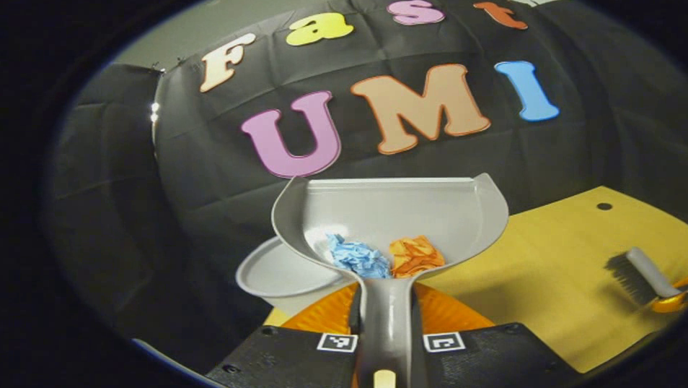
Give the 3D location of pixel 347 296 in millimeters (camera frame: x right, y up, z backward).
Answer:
(-1, -65, -117)

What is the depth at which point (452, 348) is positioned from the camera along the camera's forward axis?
0.056 metres

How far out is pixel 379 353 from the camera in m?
0.087

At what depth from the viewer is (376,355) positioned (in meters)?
0.087

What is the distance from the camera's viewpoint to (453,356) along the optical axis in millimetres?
52

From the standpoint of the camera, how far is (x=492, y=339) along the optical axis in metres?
0.054

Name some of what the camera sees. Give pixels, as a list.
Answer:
- orange scrap (415, 254)
- grey dustpan (389, 212)
- crumpled blue scrap (359, 256)
- white ribbed garbage bin (281, 276)

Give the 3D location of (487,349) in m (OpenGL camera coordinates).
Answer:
(0.046, -0.063, -0.050)

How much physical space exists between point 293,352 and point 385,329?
60 mm

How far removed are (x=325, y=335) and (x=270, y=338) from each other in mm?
22

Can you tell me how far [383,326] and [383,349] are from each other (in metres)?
0.016

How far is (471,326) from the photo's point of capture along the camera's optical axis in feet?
0.247

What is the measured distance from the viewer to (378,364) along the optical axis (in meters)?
0.081

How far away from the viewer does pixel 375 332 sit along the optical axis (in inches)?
3.94
